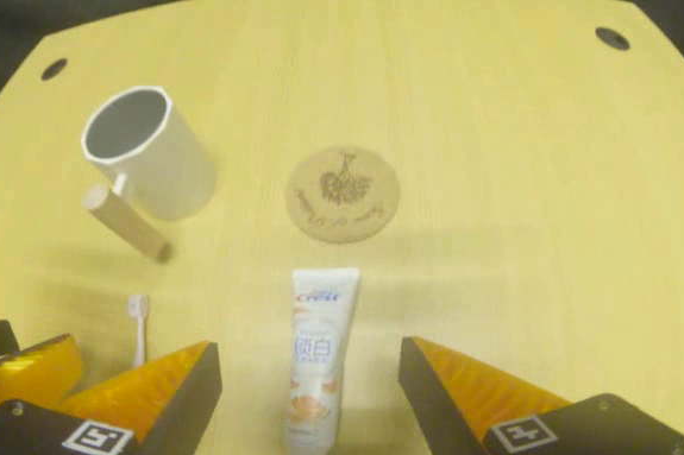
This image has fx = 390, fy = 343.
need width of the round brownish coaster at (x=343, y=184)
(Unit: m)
About 0.09 metres.
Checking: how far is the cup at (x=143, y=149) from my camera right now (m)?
About 0.24 metres.
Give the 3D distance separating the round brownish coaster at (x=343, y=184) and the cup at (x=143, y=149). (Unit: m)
About 0.15 metres.
